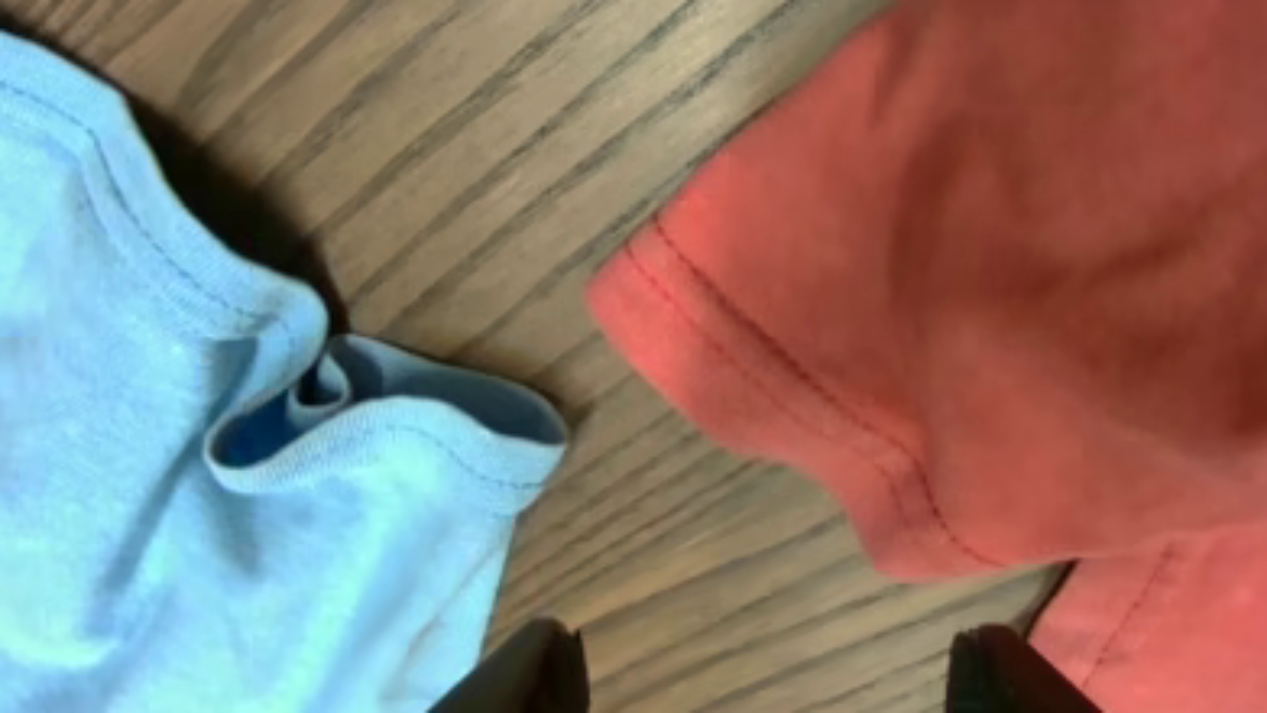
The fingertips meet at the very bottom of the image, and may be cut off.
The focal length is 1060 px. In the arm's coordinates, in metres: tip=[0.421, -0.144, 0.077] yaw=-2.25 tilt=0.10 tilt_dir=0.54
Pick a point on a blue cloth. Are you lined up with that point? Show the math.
Blue cloth: pixel (127, 510)
Spot straight below the gripper: (807, 334)
Error right in the image ≈ -0.122 m
Error up in the image ≈ -0.040 m
Image right, in the arm's axes = (cos(yaw), sin(yaw)) = (cos(-2.25), sin(-2.25)) = (-0.628, -0.778)
Image up, in the arm's axes = (-sin(yaw), cos(yaw)) = (0.778, -0.628)
Move = error right * image right + error up * image up = -0.122 * (-0.628, -0.778) + (-0.040) * (0.778, -0.628) = (0.045, 0.120) m
Target = tip + move = (0.421, -0.144) + (0.045, 0.120) = (0.466, -0.024) m
Distance to move = sqrt(0.045^2 + 0.120^2) = 0.128 m
Lined up (within 0.02 m)? 0.128 >= 0.02, so no
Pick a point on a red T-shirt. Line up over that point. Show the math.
Red T-shirt: pixel (1242, 267)
Spot straight below the gripper: (807, 334)
Error right in the image ≈ 0.058 m
Error up in the image ≈ 0.019 m
Image right, in the arm's axes = (cos(yaw), sin(yaw)) = (cos(-2.25), sin(-2.25)) = (-0.628, -0.778)
Image up, in the arm's axes = (-sin(yaw), cos(yaw)) = (0.778, -0.628)
Move = error right * image right + error up * image up = 0.058 * (-0.628, -0.778) + 0.019 * (0.778, -0.628) = (-0.022, -0.057) m
Target = tip + move = (0.421, -0.144) + (-0.022, -0.057) = (0.399, -0.201) m
Distance to move = sqrt((-0.022)^2 + (-0.057)^2) = 0.061 m
Lined up before the move (within 0.02 m)? 0.061 >= 0.02, so no
